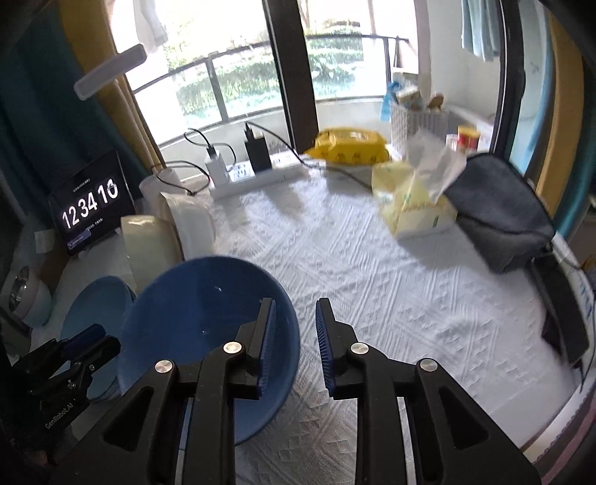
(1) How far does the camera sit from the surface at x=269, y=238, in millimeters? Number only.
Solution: 328
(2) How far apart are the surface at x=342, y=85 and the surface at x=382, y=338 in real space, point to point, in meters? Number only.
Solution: 2.128
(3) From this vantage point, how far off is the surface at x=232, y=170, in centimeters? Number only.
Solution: 44.7
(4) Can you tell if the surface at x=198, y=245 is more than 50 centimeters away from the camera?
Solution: no
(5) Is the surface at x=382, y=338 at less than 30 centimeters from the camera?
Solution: yes
